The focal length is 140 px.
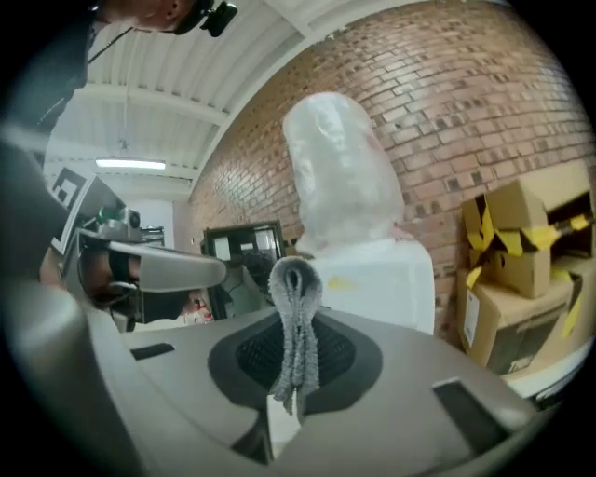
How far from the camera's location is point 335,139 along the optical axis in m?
0.281

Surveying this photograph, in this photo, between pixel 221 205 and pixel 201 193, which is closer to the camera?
pixel 221 205

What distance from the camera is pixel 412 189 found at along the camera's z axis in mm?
435

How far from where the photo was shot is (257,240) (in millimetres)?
661

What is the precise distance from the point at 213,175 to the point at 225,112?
3.080 ft

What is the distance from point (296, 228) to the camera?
790 millimetres

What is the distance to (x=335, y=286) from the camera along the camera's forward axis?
24.9 cm

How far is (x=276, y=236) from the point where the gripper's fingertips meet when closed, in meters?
0.578

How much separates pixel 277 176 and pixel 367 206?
73.0 cm

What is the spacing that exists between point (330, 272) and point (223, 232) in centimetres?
56.4

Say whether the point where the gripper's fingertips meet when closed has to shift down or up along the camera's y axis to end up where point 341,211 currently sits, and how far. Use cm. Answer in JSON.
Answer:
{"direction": "up", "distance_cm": 10.3}

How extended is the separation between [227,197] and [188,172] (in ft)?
6.761

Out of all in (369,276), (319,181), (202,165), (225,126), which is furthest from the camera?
(202,165)

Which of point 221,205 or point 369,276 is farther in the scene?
point 221,205

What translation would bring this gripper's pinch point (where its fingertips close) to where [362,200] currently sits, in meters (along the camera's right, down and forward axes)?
(0.136, -0.124, 0.158)

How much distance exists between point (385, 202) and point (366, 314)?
0.221m

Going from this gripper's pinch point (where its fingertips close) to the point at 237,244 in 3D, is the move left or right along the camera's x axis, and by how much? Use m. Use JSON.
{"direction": "left", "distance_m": 0.285}

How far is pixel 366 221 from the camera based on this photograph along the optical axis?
0.265 meters

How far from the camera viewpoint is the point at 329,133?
0.287 metres

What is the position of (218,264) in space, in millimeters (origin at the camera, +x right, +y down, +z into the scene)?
(-72, 25, 115)

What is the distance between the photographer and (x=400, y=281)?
180mm

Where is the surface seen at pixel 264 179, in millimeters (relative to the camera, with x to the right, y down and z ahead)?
(-239, -400, 940)

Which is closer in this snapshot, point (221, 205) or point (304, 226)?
point (304, 226)

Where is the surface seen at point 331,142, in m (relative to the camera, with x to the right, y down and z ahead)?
(0.075, -0.217, 0.286)

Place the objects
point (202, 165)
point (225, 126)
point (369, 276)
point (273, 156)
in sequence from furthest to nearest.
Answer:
point (202, 165) → point (225, 126) → point (273, 156) → point (369, 276)

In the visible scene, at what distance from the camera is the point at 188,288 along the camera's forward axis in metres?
0.096

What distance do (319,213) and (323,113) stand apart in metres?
0.265
